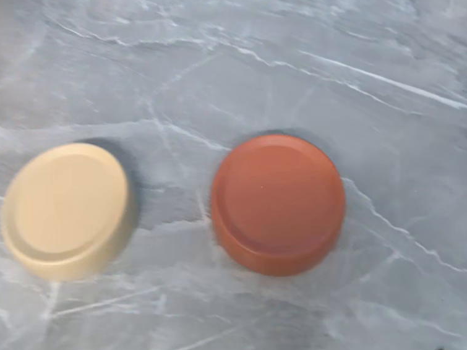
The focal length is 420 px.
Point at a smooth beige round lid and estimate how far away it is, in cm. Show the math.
Position in the image: (68, 210)
Opposite edges: (1, 231), (131, 193)
Size in pixels = √((131 - 1)² + (231 - 193)²) = 135 px
Real size ≈ 8.1 cm
Distance = focal length × real size / size in pixels = 420 × 8.1 / 135 = 25.2 cm
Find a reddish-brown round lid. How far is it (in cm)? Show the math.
Position in the image: (278, 200)
Opposite edges: (277, 134), (277, 275)
Size in pixels = 275 - 134 = 141 px
Real size ≈ 8.4 cm
Distance = focal length × real size / size in pixels = 420 × 8.4 / 141 = 25.0 cm
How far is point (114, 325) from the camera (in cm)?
24.1
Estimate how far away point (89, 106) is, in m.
0.324
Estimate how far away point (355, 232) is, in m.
0.259
